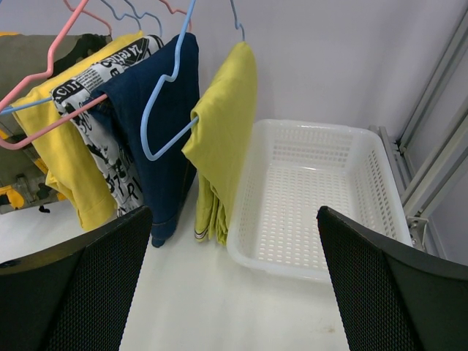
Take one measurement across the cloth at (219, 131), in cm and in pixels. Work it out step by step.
True size ≈ 32.7 cm
Opposite edges: (195, 234), (240, 42)
Apparent size = √((240 - 195)² + (234 - 42)²) = 197 px
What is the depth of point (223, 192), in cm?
35.2
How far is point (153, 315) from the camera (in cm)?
43.8
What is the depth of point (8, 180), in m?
0.437
